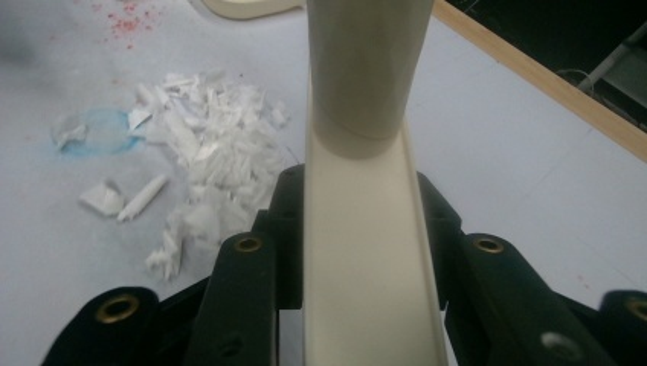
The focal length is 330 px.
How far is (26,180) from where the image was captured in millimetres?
197

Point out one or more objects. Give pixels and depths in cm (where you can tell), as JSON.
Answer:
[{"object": "handle", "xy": [359, 69]}, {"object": "scraps", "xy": [206, 160], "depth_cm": 22.1}]

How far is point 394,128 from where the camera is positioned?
92 mm

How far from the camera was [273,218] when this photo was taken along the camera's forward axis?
0.274 ft

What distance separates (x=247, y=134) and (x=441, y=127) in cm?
16.9

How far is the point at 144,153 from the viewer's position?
22.3 centimetres

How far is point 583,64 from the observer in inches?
53.44

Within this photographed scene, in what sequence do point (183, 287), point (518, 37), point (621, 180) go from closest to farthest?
1. point (183, 287)
2. point (621, 180)
3. point (518, 37)

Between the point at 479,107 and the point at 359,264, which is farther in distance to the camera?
the point at 479,107

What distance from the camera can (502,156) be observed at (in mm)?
287

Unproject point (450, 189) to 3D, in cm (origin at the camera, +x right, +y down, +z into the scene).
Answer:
(9.8, 0.5, 25.4)

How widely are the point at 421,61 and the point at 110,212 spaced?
31.3 centimetres

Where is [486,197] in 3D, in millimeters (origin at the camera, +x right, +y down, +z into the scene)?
(127, 11, 257)

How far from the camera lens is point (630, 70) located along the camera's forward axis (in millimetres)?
1219

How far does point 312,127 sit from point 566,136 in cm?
33.2

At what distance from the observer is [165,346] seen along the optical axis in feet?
0.199

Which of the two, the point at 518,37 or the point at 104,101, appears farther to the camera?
the point at 518,37

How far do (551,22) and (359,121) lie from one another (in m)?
1.790
